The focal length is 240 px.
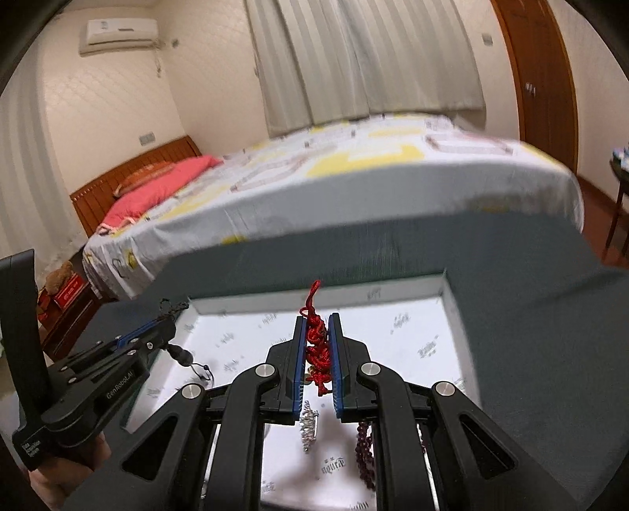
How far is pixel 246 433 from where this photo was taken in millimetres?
47

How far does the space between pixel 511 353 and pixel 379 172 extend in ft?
1.186

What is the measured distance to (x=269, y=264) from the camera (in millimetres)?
410

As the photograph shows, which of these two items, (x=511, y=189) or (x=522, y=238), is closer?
(x=522, y=238)

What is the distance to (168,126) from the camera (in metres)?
1.627

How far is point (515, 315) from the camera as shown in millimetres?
180

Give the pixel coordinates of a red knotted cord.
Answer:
(317, 346)

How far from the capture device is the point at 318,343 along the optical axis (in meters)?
0.111

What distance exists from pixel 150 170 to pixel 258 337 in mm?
1478

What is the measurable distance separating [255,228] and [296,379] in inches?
19.19

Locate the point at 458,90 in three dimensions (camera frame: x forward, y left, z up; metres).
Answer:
(1.143, -0.992, 1.215)

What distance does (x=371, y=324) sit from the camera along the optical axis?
233 millimetres

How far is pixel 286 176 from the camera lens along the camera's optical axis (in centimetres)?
55.1

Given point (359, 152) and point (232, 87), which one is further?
point (232, 87)

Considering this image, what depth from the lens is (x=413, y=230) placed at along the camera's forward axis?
0.372 metres

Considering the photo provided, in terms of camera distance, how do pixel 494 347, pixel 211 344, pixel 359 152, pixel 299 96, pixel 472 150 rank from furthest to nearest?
pixel 299 96, pixel 359 152, pixel 472 150, pixel 211 344, pixel 494 347

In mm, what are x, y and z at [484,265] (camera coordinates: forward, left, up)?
(255, -214, -2)

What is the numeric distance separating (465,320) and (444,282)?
0.045 meters
